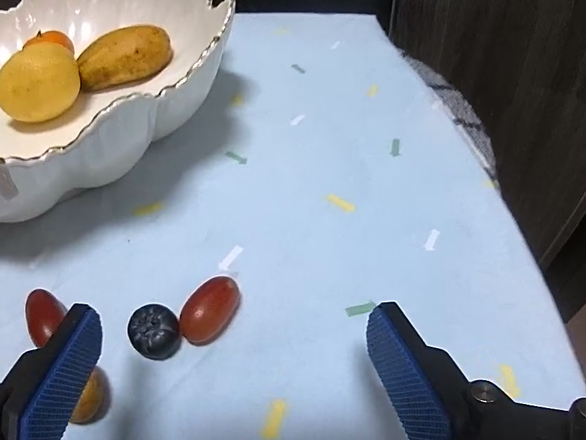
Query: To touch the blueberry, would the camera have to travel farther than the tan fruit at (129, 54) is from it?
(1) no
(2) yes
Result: (1) no
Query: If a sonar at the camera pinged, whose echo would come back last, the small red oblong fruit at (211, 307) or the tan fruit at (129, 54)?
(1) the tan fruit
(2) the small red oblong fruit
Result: (1) the tan fruit
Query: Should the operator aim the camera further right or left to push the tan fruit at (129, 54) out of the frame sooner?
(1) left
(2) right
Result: (2) right
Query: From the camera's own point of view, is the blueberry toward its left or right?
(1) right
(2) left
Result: (2) left
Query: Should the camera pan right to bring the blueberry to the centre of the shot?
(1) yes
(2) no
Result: (2) no
